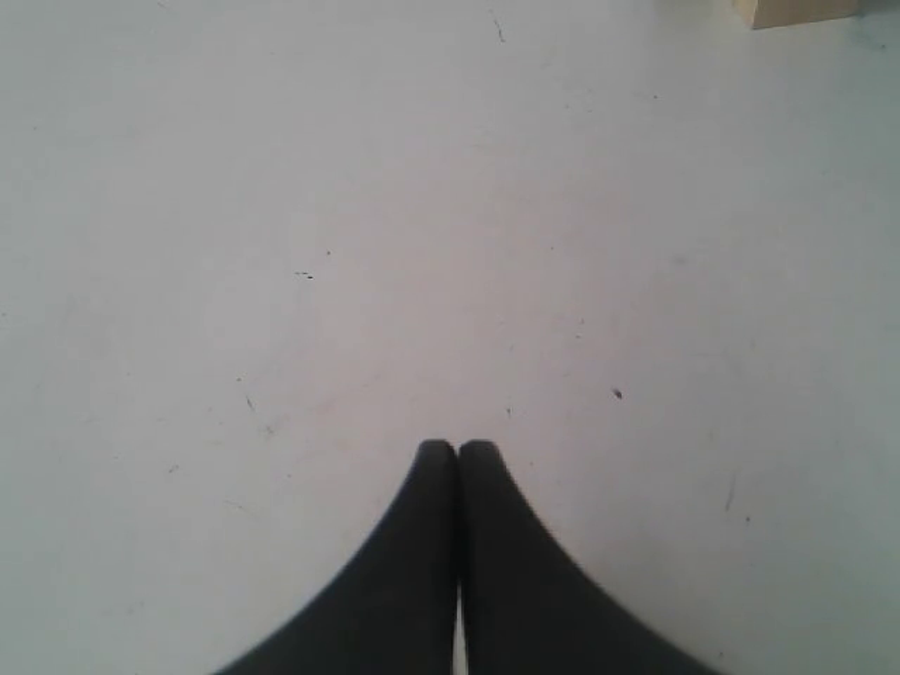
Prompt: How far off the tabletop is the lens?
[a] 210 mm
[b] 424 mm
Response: a

